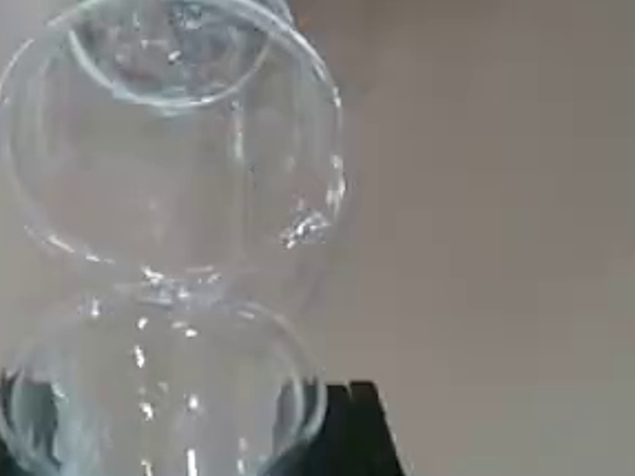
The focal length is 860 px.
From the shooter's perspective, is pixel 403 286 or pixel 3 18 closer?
pixel 3 18

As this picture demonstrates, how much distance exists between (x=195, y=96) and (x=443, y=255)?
117 mm

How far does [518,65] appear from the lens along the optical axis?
293 mm

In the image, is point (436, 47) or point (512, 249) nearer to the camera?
point (436, 47)

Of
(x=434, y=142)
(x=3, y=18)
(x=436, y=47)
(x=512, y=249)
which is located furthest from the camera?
(x=512, y=249)

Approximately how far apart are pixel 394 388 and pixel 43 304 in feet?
0.494

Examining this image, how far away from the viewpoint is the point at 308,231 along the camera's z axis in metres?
0.322

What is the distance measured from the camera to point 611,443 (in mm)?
412

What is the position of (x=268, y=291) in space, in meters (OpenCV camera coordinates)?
(-0.019, 0.020, 0.336)

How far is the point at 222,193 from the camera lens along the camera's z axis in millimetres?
307

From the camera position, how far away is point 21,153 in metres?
0.286

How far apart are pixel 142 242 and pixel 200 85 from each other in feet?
0.224

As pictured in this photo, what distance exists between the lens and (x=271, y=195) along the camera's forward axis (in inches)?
12.23

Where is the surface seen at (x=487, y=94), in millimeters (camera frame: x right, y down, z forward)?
(58, -50, 298)

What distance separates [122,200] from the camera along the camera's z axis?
0.303 meters

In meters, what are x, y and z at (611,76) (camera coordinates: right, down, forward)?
(0.100, -0.056, 0.301)

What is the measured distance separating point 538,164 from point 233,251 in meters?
0.116

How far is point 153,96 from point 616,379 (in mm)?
237

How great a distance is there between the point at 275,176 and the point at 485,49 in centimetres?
8.4

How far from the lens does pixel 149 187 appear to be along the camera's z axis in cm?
30.1

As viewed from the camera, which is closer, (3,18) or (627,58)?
(3,18)

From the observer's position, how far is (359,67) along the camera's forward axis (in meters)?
0.286

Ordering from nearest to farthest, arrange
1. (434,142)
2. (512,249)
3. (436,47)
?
(436,47)
(434,142)
(512,249)
